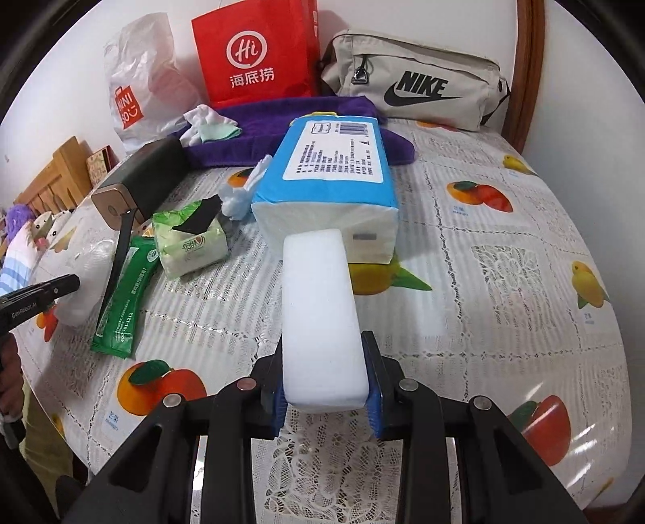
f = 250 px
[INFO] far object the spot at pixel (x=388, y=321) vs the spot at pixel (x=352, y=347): The spot at pixel (x=388, y=321).
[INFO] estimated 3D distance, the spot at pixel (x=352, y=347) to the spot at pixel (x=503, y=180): 32.4 centimeters.
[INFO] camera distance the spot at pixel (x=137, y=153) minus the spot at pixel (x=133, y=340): 8.9 centimeters.
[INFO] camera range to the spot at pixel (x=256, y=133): 34.3 centimeters.
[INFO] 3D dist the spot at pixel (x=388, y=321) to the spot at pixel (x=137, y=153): 36.3 centimeters.
